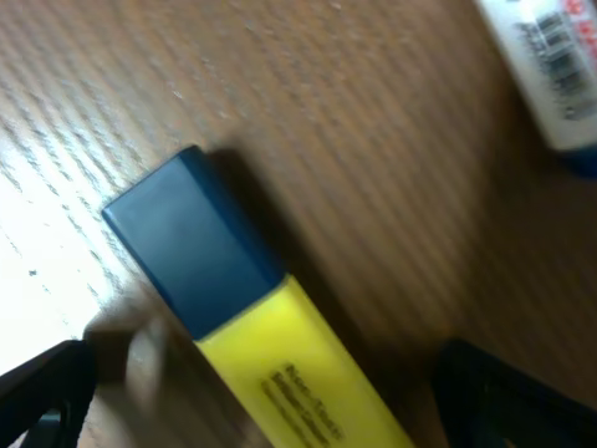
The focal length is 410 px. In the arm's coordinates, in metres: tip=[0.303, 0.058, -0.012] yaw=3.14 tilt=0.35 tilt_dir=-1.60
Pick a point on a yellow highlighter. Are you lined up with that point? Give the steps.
Yellow highlighter: at (286, 361)
Going straight down, the gripper lands at: (256, 370)
Error right in the picture ≈ 0.006 m
Error up in the picture ≈ 0.008 m
Picture right, in the arm's axes = (cos(yaw), sin(yaw)) = (cos(3.14), sin(3.14)) = (-1.000, 0.002)
Picture up, in the arm's axes = (-sin(yaw), cos(yaw)) = (-0.002, -1.000)
Move = error right × picture right + error up × picture up = 0.006 × (-1.000, 0.002) + 0.008 × (-0.002, -1.000) = (-0.006, -0.008) m
Goal = tip + move = (0.303, 0.058) + (-0.006, -0.008) = (0.297, 0.050) m
Length of the move = √((-0.006)² + (-0.008)²) = 0.010 m
Lined up (within 0.02 m)? 0.010 < 0.02, so yes
